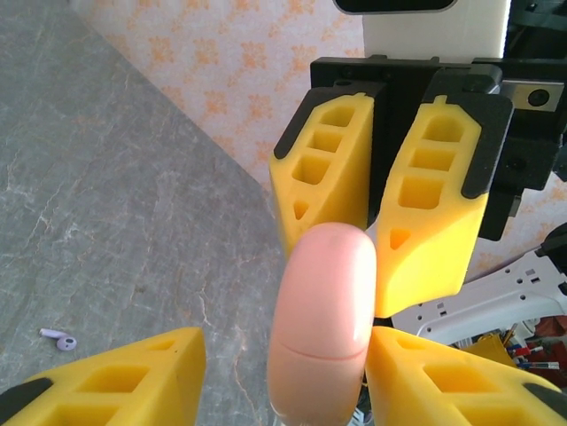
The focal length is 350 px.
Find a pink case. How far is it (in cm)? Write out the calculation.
Pixel: (323, 317)
Edge pixels: (275, 318), (369, 333)
Apparent span = sqrt((369 - 275)^2 + (333 - 318)^2) = 95 px
Actual span: about 2.0 cm
Depth = focal length * actual span / apparent span = 350 * 2.0 / 95 = 7.4 cm
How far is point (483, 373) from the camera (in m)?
0.065
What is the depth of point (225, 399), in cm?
40.5
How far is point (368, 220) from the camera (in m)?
0.148
